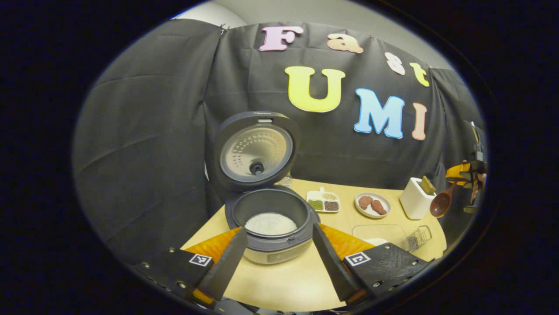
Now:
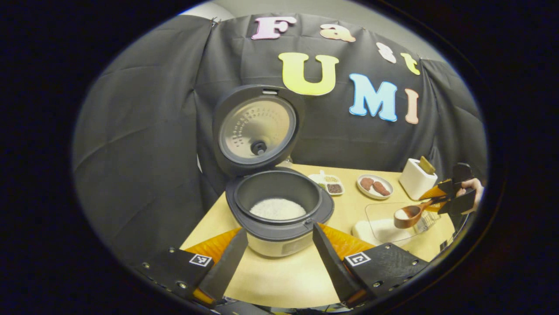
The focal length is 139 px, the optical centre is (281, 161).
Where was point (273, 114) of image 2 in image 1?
[270, 139]
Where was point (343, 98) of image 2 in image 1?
[348, 115]
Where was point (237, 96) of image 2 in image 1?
[237, 123]
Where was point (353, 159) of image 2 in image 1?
[355, 176]
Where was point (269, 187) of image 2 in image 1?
[265, 203]
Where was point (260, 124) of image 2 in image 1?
[258, 148]
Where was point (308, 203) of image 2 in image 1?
[298, 220]
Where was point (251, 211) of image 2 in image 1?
[246, 224]
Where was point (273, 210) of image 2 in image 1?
[268, 223]
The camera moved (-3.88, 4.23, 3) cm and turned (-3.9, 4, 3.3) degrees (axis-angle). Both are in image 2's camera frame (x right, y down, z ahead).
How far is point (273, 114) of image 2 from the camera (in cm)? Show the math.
In image 1: (270, 139)
Lens distortion: too large to triangulate
Depth by eye ~ 32.4 cm
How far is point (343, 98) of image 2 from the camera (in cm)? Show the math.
In image 1: (348, 115)
Lens distortion: too large to triangulate
Depth by eye ~ 67.4 cm
